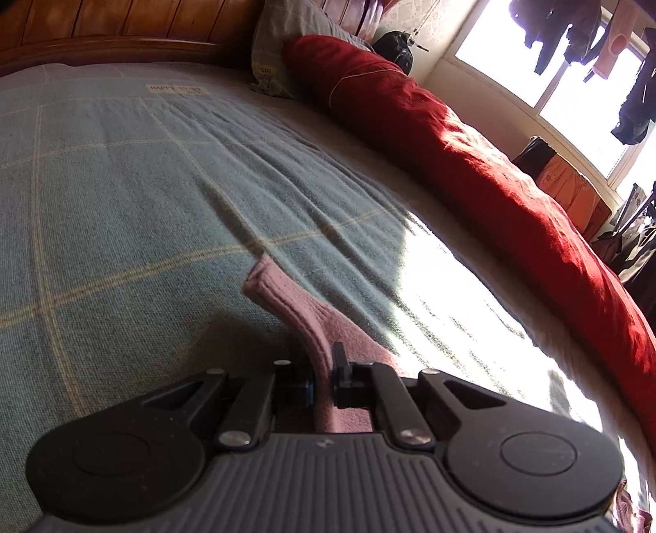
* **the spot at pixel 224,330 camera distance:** 15.7 cm
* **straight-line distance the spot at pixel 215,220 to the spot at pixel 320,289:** 9.2 cm
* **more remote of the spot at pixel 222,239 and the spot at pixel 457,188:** the spot at pixel 457,188
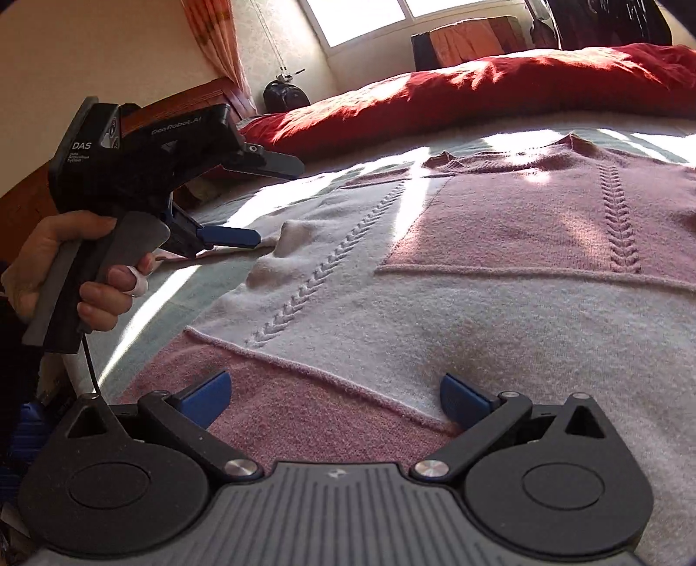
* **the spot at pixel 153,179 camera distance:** 17.5 cm
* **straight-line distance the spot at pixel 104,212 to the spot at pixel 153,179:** 4.3 cm
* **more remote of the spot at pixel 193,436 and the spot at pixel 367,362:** the spot at pixel 367,362
